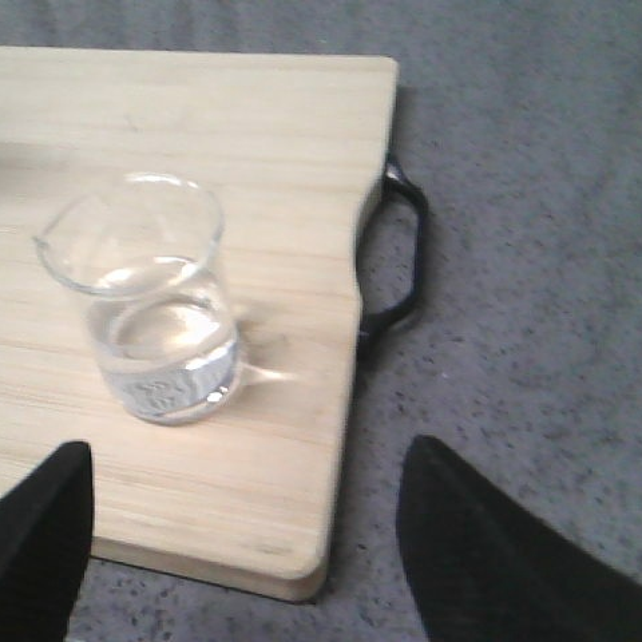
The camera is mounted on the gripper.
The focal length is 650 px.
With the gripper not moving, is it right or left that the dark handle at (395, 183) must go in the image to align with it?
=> Left.
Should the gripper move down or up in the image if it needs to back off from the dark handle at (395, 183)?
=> Down.
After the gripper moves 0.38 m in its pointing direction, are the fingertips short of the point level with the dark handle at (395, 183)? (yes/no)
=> No.
